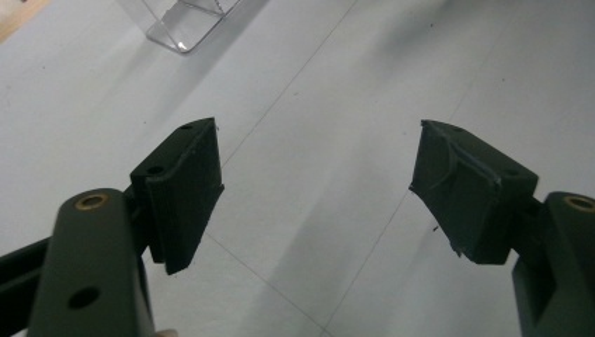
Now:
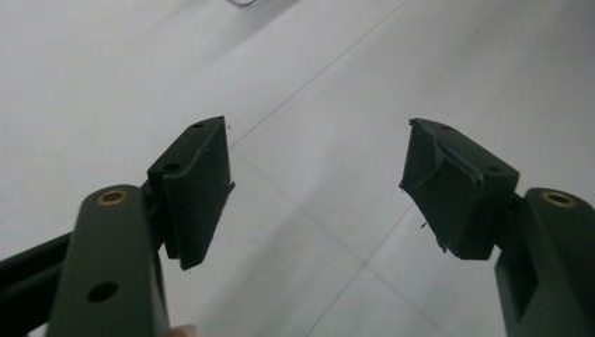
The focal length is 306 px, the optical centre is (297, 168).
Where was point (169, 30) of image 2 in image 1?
[120, 95]
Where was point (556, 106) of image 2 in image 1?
[528, 101]
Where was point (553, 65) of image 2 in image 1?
[522, 50]
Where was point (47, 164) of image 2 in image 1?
hidden
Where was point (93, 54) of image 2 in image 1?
[56, 136]
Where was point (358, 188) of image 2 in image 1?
[311, 243]
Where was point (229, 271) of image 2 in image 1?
out of view
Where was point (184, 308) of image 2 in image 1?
out of view
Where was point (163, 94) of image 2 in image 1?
[119, 167]
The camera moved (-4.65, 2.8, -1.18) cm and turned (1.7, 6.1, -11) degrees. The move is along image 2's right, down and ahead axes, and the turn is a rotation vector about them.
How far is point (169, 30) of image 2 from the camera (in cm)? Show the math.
Same point in image 1: (120, 95)
Lens distortion: small
Corrected for the turn = (120, 95) rotated by (-1.7, -6.1, 11) degrees = (93, 62)
Parallax in x = 93 - 169 = -76 px
Pixels from centre = 93 - 297 = -204 px
Depth = (focal length × move right - pixels from centre × move ahead) / parallax = (306 × (-4.65) - (-204) × (-1.18)) / (-76) = (-1422.9 - 240.72) / (-76) = -1663.62 / (-76) = 21.9 cm
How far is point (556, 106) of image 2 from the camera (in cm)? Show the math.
Same point in image 1: (528, 101)
Lens distortion: small
Corrected for the turn = (528, 101) rotated by (-1.7, -6.1, 11) degrees = (487, 154)
Parallax in x = 487 - 556 = -69 px
Pixels from centre = 487 - 297 = 190 px
Depth = (focal length × move right - pixels from centre × move ahead) / parallax = (306 × (-4.65) - 190 × (-1.18)) / (-69) = (-1422.9 - (-224.2)) / (-69) = -1198.7 / (-69) = 17.4 cm
